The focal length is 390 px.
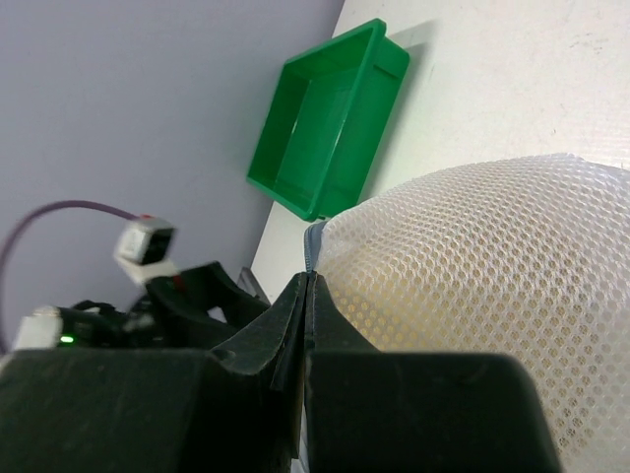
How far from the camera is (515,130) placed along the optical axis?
30.4 centimetres

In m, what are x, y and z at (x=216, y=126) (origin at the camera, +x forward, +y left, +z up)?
(0.744, 0.206, 0.208)

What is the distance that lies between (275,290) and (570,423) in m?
0.539

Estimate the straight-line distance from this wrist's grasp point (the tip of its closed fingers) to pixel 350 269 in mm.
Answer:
22

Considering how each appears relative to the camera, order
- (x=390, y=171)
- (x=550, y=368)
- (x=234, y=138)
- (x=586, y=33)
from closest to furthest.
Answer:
1. (x=550, y=368)
2. (x=586, y=33)
3. (x=390, y=171)
4. (x=234, y=138)

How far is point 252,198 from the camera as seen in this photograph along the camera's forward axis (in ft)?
2.649

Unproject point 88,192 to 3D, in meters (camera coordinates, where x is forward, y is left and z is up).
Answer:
(0.691, 0.423, 0.076)

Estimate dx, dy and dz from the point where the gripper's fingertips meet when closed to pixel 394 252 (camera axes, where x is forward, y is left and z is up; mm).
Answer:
(16, -36, 11)

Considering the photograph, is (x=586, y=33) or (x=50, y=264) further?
(x=50, y=264)

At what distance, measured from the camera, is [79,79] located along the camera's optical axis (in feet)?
2.107

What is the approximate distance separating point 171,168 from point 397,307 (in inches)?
26.67

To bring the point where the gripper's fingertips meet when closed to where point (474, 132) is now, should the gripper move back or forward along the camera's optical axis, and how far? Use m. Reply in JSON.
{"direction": "forward", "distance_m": 0.193}

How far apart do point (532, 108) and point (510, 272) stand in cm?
19.9

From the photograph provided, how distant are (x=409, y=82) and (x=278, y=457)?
458 millimetres

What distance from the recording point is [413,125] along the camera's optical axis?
0.426 m

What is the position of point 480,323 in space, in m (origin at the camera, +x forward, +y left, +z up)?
(0.151, -0.062, -0.035)

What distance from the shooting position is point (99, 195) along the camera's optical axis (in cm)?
69.9

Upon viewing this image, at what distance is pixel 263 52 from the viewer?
2.432ft

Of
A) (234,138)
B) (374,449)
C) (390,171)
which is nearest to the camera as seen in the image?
(374,449)

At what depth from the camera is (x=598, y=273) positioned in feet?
0.492

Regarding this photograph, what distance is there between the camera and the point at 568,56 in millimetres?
279

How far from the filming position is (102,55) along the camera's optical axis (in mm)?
646

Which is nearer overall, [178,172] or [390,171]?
[390,171]

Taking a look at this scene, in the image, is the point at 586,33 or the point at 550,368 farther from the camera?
the point at 586,33

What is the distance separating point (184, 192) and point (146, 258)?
42.2cm

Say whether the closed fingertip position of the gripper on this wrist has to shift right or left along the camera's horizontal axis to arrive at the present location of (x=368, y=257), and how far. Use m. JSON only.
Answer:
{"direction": "right", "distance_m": 0.025}

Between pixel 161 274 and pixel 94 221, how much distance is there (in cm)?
43.9
